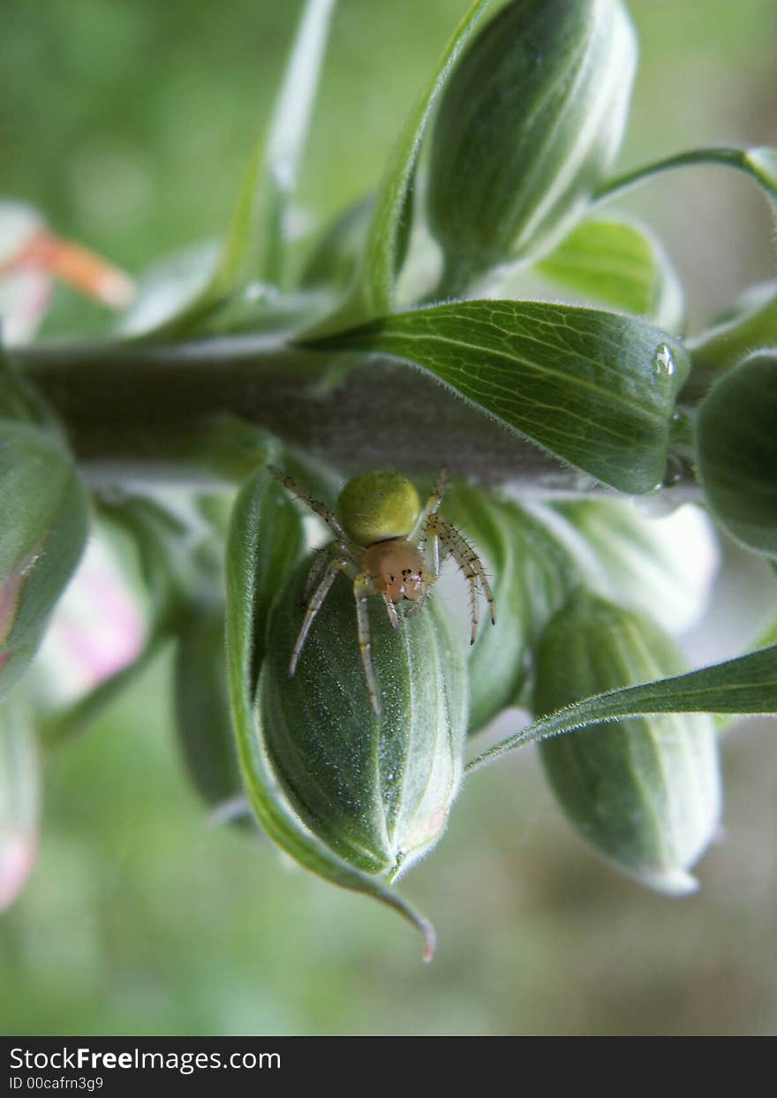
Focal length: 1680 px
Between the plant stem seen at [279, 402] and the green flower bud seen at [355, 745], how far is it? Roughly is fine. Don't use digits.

two centimetres

